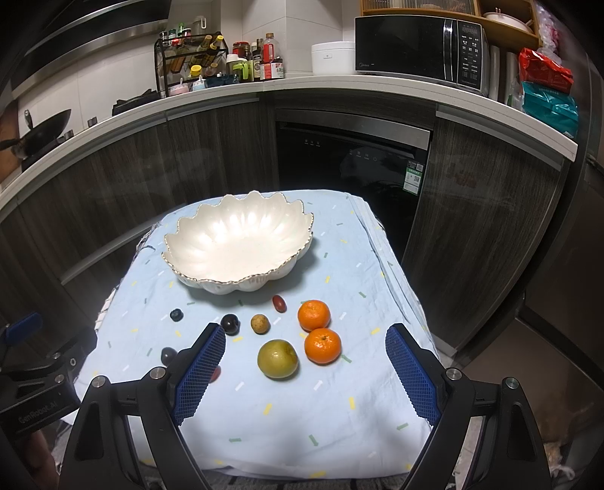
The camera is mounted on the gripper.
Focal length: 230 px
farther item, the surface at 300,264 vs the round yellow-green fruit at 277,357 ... The surface at 300,264.
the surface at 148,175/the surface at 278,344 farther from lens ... The surface at 148,175.
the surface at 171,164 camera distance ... 62.6 centimeters.
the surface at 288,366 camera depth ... 24.0 centimeters.
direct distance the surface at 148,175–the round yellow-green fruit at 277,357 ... 69.8 centimeters.
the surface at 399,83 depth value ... 36.1 centimeters.
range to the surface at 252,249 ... 44.7 centimeters.
